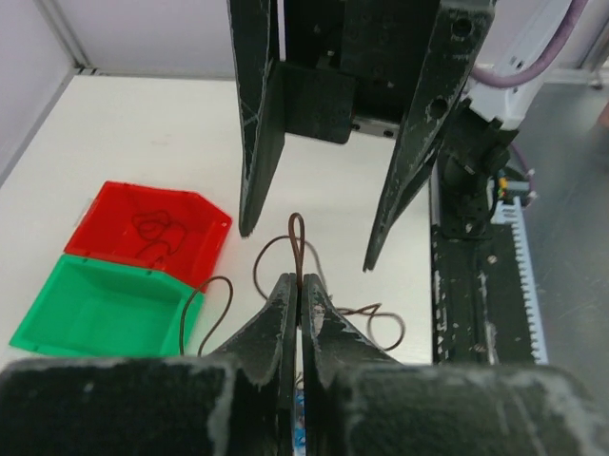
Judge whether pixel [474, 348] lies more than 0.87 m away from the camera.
No.
